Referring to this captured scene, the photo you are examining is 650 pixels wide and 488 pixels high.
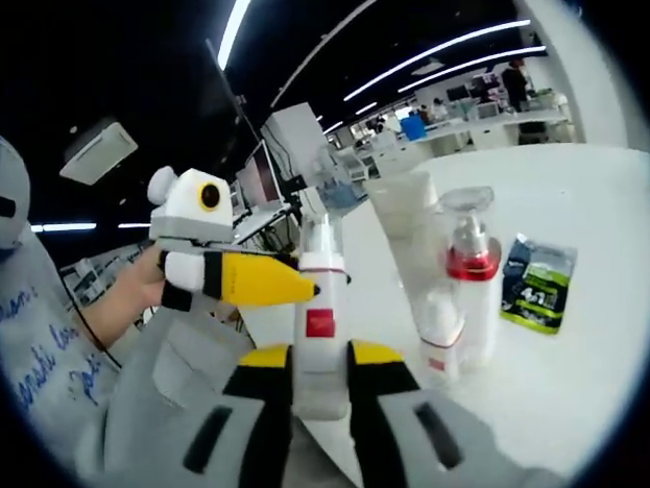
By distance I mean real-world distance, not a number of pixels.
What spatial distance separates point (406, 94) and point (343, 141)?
213.0 centimetres

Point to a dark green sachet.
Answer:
(537, 284)

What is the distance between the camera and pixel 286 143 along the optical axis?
4290 mm

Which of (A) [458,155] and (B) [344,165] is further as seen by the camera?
(B) [344,165]

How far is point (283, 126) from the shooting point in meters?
4.18

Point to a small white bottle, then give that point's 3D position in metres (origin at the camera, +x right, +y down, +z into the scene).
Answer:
[438,342], at (0.076, 0.066, 0.122)

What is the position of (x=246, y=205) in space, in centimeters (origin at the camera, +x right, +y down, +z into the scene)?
(-59.2, -28.9, 157.0)

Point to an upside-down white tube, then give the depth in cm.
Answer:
(402, 218), 14.5 cm

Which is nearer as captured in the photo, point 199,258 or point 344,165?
point 199,258

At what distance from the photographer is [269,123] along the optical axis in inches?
169.25

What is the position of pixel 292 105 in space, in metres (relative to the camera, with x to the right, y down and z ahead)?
(-0.744, -3.227, 4.344)

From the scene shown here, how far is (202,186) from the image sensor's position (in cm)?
16.6

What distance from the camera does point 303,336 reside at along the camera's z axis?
0.10 meters

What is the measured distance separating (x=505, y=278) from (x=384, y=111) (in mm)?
5689

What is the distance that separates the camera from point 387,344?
23.8cm

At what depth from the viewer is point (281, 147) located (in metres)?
4.47

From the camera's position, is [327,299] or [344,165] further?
[344,165]

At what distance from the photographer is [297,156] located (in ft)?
14.29

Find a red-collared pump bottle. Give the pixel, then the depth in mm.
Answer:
(471,279), 112 mm

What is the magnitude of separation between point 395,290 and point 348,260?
177 mm

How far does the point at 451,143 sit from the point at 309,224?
375.9 cm

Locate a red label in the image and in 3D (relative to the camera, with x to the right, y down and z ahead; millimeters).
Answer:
(318, 331), at (-3, 44, 105)
